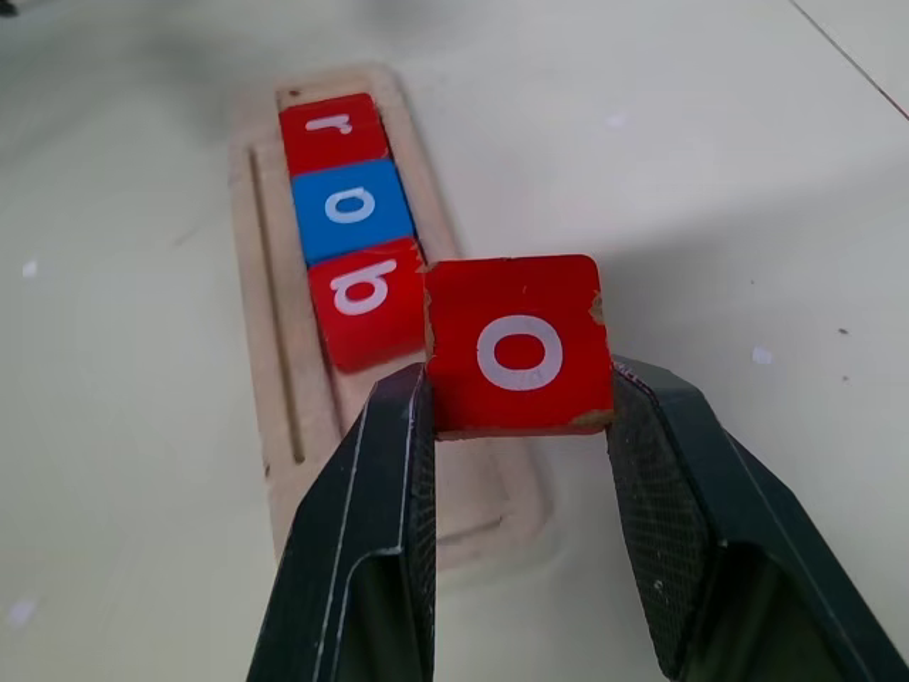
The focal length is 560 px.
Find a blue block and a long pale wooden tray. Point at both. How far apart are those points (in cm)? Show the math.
Blue block: pixel (351, 206), depth ≈ 16.5 cm
Long pale wooden tray: pixel (493, 503), depth ≈ 13.1 cm
Offset in the image plane ≈ 8.7 cm
Depth offset = 16.5 - 13.1 = 3.4 cm
Straight-line distance = sqrt(offset in the image plane^2 + depth offset^2) = sqrt(8.7^2 + 3.4^2) = 9.3 cm
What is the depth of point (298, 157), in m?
0.175
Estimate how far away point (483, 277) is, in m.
0.105
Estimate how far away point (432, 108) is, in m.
0.192
